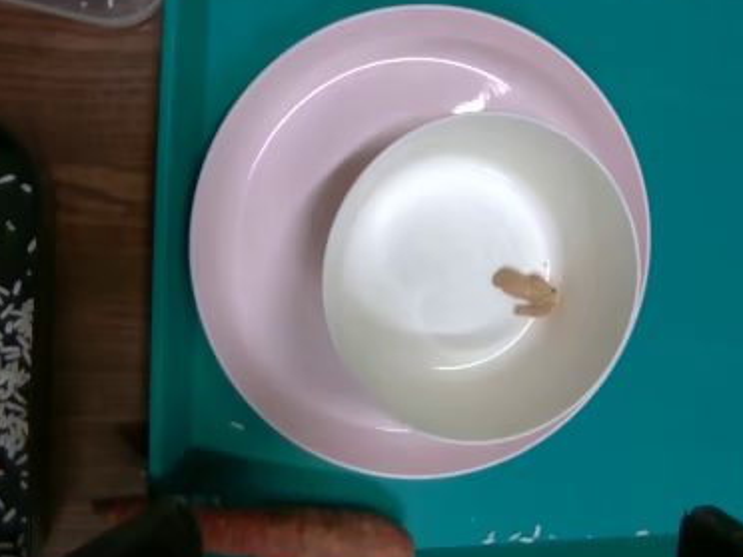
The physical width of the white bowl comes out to 12 cm.
